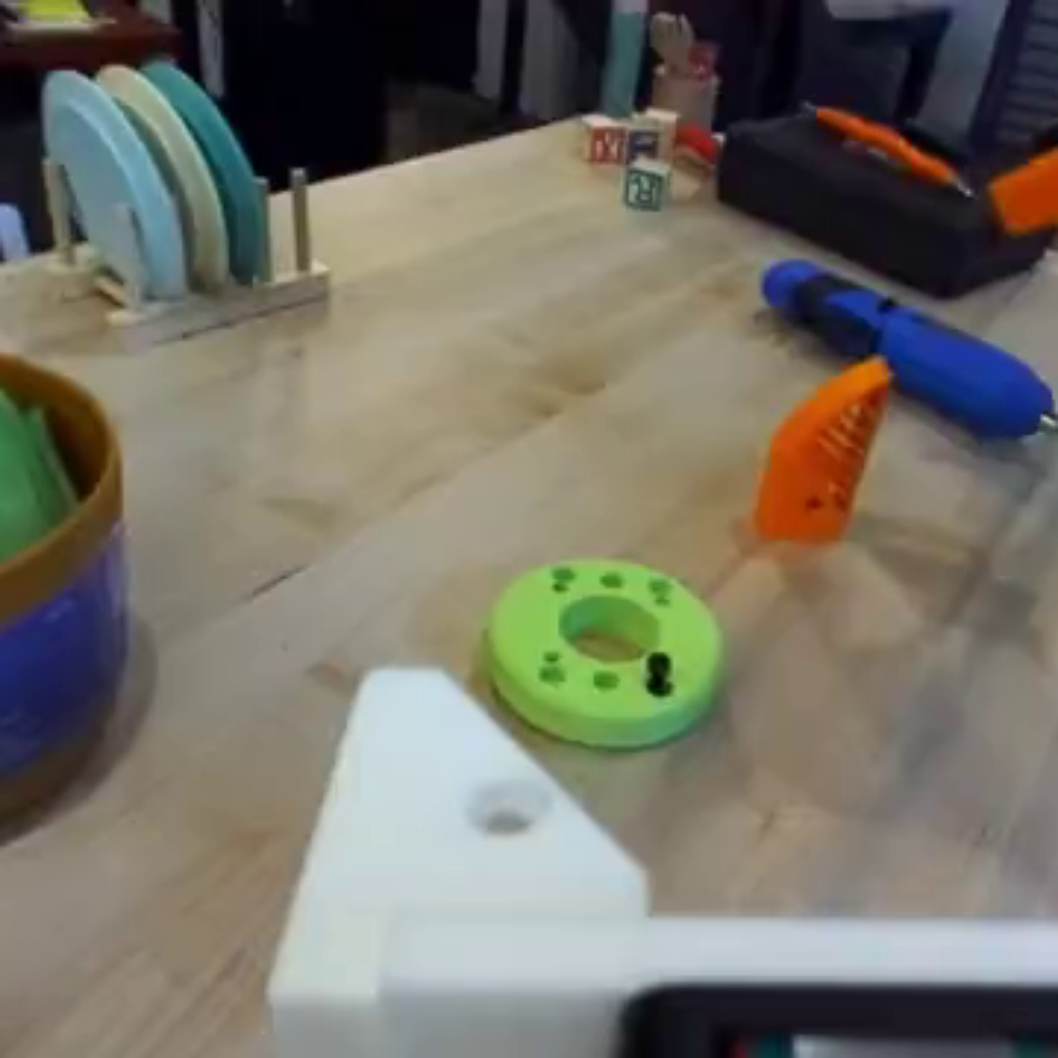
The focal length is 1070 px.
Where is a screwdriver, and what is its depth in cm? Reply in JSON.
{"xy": [962, 377], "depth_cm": 60.2}
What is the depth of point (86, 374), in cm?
52.2
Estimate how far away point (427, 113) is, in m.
2.387
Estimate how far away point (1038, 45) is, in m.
1.687
